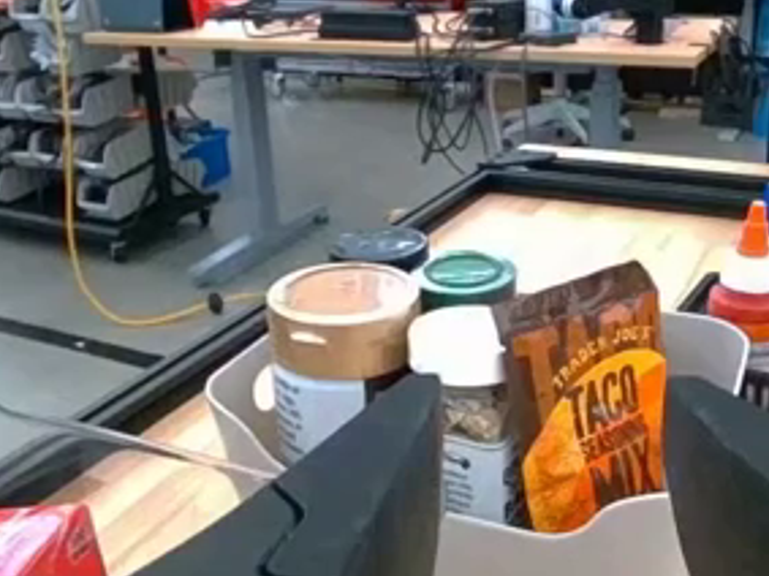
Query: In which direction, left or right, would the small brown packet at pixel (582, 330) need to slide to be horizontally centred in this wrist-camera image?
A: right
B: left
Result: B
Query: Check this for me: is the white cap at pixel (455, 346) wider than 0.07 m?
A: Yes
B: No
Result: B
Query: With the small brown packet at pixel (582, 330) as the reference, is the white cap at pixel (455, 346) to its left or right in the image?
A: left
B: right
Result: A
